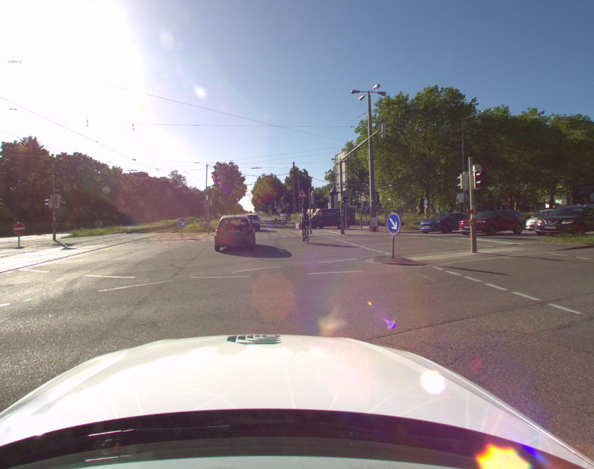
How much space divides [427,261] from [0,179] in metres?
56.6

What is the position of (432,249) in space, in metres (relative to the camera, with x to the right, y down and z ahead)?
(4.86, 0.50, 13.11)

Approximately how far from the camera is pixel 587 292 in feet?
21.8

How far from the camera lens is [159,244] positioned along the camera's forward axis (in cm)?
1544

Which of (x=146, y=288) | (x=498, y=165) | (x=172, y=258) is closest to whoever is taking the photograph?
(x=146, y=288)

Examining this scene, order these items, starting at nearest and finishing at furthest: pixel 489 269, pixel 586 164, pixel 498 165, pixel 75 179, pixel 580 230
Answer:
pixel 489 269, pixel 580 230, pixel 498 165, pixel 75 179, pixel 586 164

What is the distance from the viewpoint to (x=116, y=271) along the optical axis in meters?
8.27

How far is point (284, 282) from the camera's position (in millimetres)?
7010

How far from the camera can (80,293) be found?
590 cm

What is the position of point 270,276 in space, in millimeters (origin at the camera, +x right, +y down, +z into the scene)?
(-678, 956, 7668)

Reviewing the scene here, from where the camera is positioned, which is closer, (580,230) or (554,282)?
(554,282)

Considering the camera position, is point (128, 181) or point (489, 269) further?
point (128, 181)

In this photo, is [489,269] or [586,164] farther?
[586,164]

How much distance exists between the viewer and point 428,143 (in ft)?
139

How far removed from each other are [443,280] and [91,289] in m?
7.30

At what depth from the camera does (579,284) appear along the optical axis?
7.26m

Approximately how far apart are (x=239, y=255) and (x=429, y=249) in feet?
23.4

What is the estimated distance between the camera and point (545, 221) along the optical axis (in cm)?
1969

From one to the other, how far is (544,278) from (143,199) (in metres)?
78.0

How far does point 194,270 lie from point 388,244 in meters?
9.80

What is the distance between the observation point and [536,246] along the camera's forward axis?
1353 cm

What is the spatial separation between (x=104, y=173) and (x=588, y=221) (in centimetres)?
7060

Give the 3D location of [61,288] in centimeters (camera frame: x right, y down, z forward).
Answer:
(-499, 114, 631)
